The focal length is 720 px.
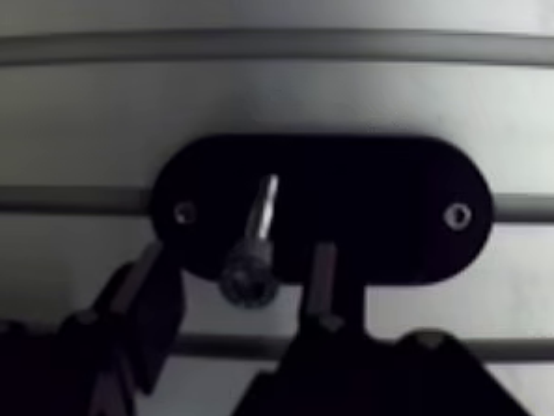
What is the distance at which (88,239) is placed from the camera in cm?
23.6

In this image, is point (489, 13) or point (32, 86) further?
point (32, 86)

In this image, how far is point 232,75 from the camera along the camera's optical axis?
0.215 meters

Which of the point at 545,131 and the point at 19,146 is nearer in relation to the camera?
the point at 545,131

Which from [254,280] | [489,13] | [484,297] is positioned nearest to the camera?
[254,280]

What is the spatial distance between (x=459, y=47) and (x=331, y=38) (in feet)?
0.130

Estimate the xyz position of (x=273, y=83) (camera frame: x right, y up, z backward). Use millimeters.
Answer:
(-1, 38, -214)

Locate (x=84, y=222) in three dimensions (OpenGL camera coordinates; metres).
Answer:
(-0.065, -0.005, -0.234)

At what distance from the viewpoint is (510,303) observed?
223 millimetres

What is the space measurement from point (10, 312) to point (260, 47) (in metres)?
0.131

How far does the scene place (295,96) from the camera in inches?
8.45

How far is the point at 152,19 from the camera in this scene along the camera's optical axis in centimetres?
21.3

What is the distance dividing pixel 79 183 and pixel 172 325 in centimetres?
8.1

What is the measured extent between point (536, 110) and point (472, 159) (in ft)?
0.081

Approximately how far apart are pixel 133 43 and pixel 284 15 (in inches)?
1.96

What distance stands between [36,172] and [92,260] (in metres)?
0.035

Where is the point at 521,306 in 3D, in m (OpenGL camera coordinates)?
(0.080, -0.033, -0.223)

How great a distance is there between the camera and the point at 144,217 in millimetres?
232

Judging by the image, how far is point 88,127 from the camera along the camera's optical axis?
226mm

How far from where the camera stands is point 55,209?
239 millimetres

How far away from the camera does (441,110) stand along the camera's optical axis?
0.689 ft

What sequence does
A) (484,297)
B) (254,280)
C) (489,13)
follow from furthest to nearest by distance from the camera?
1. (484,297)
2. (489,13)
3. (254,280)

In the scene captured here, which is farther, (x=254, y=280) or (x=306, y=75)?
(x=306, y=75)
